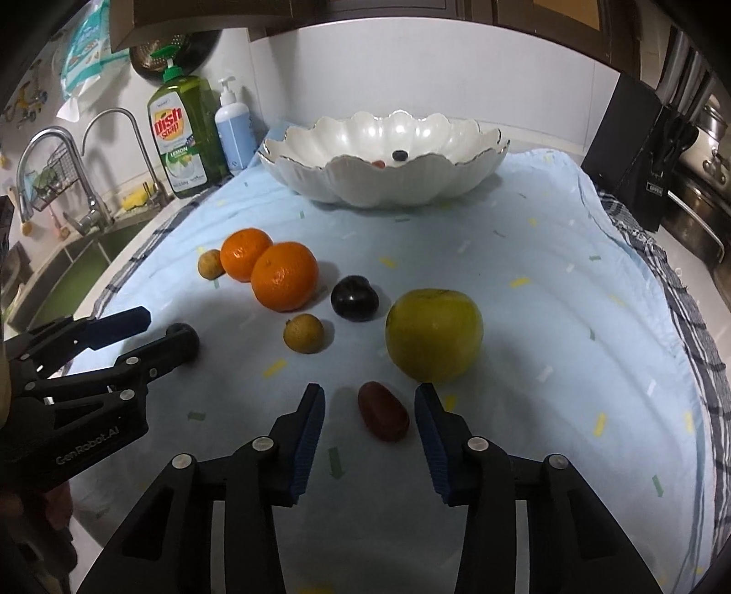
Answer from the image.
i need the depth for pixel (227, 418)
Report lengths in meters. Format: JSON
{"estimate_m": 0.13}
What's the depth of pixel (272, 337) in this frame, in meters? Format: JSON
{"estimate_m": 0.17}
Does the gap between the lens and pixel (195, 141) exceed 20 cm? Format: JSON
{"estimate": true}
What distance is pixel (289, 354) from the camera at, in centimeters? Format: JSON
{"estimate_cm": 16}
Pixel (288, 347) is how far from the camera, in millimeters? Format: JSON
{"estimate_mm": 162}
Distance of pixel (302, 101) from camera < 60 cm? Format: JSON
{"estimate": true}
